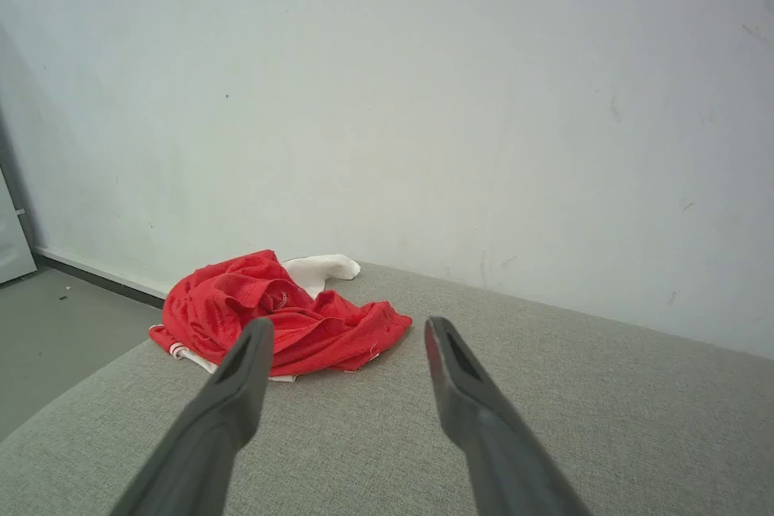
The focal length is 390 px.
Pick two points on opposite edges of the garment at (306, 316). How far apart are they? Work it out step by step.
Actual size ≈ 23.7 cm
Edge pixels: (163, 307), (409, 324)
Size in the image = √((409 − 163)² + (324 − 307)²) = 247 px
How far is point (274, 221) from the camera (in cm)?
80.2
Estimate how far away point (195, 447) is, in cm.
6.6
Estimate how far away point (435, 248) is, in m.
0.667
